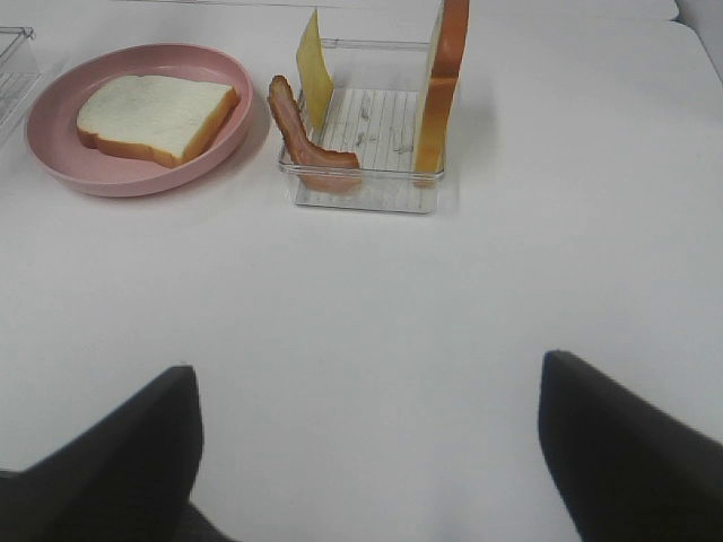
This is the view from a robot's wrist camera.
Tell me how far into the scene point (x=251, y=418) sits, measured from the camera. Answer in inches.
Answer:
14.1in
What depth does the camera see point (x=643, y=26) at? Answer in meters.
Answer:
0.641m
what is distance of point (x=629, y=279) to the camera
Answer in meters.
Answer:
0.420m
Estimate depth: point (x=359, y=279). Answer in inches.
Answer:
16.8in
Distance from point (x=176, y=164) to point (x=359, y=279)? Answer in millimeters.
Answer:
197mm
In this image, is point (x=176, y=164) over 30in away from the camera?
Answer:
no
